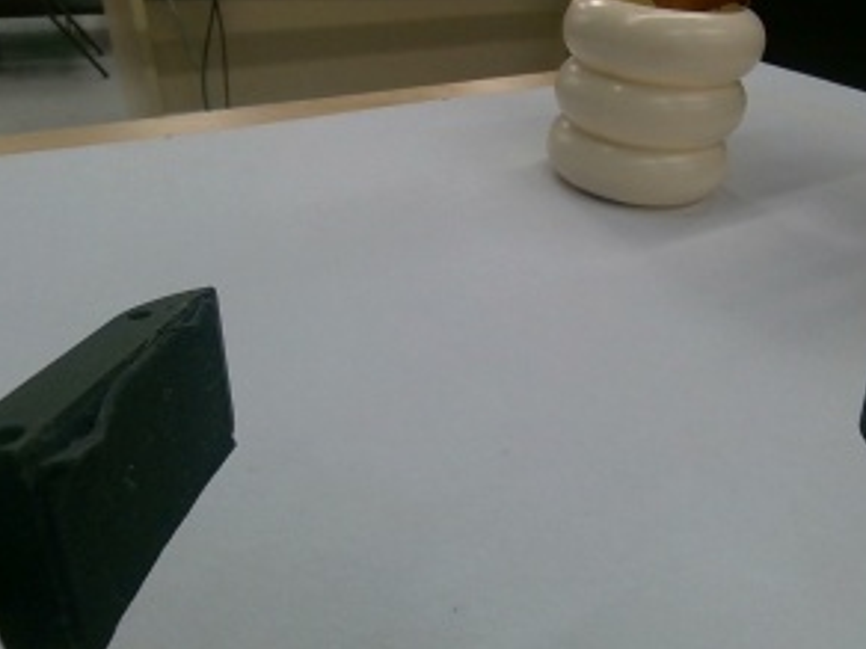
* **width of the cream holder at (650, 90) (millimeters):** 95
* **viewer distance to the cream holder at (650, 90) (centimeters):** 31.9
